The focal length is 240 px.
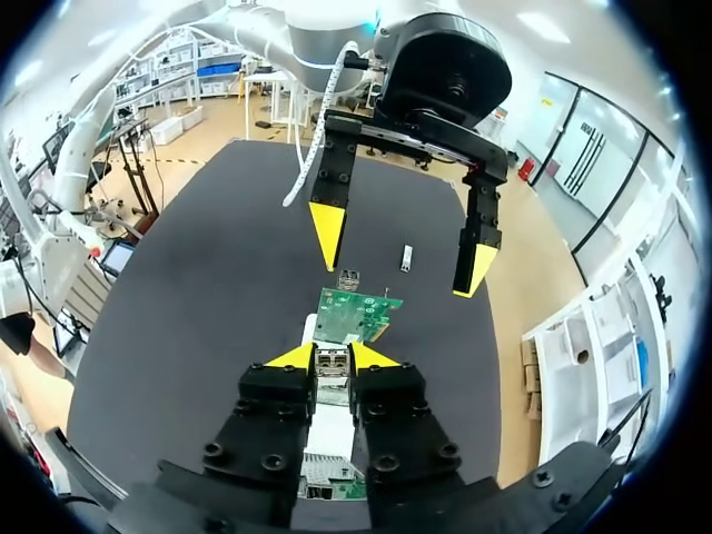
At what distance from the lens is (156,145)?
2041mm

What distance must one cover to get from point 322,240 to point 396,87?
0.106 m

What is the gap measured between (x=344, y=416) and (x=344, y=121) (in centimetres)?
29.6

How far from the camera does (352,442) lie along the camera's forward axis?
0.710 ft

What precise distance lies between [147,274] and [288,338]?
27.0cm

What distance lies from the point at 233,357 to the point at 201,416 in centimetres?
9.4

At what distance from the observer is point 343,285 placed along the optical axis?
180 mm

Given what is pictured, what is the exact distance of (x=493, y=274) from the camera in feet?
4.988

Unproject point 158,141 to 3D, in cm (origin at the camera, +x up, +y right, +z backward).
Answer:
(147.3, -228.4, -201.2)

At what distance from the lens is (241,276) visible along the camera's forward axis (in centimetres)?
33.5

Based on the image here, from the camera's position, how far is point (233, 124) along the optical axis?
95.27 inches

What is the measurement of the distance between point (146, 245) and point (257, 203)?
0.243 m

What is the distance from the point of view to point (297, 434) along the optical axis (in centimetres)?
6.5

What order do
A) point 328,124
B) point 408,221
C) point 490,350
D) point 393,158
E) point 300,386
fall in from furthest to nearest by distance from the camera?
point 393,158
point 408,221
point 490,350
point 328,124
point 300,386

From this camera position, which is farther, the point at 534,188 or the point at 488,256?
the point at 534,188

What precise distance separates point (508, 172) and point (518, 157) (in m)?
1.023

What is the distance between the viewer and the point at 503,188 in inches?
99.74

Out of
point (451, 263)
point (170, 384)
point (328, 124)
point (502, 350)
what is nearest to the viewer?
point (328, 124)

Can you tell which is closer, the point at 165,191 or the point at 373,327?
the point at 373,327

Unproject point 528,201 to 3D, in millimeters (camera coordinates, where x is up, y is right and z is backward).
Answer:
(830, 2744, -2534)

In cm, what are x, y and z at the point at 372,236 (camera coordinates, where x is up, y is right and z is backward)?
(4.2, 5.8, -43.2)

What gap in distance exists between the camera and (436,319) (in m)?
0.344
